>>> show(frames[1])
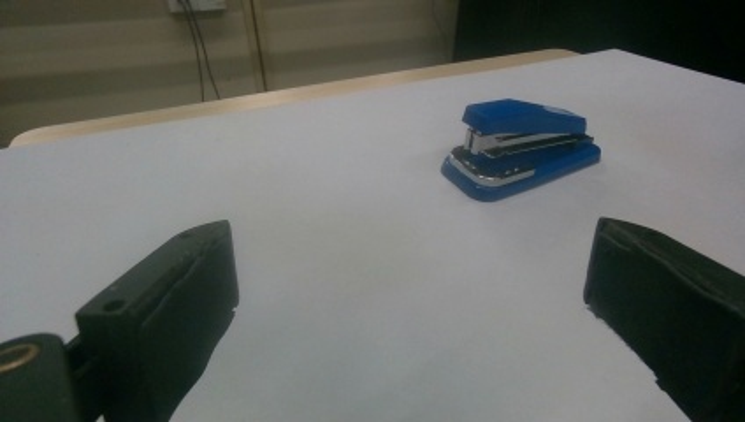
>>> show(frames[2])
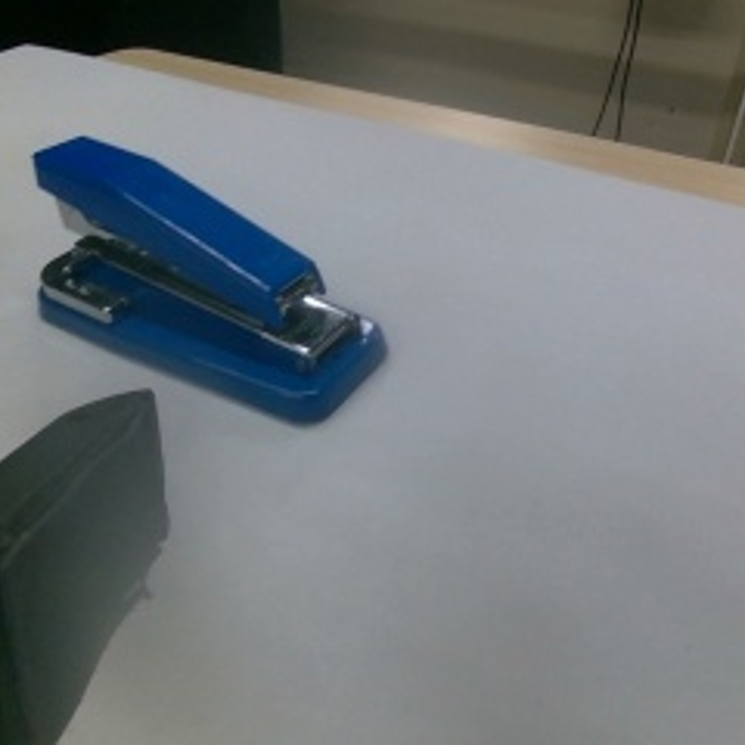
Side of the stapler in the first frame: right.
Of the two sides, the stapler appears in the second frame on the left.
